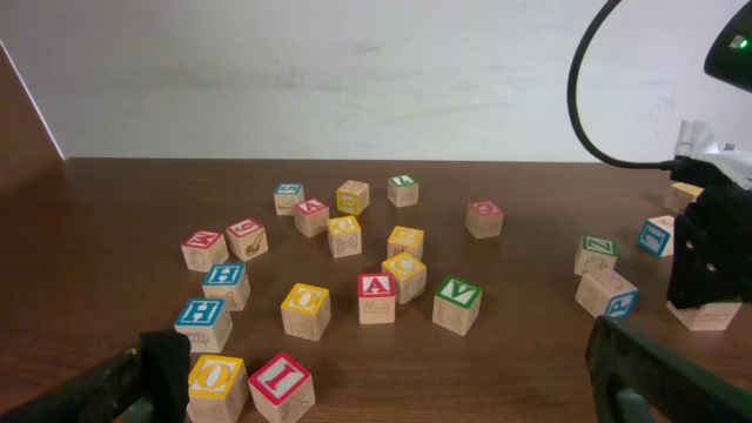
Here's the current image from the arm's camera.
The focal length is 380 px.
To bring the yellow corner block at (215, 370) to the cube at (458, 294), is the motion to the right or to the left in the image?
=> right
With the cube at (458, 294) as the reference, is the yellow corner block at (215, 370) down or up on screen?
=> down
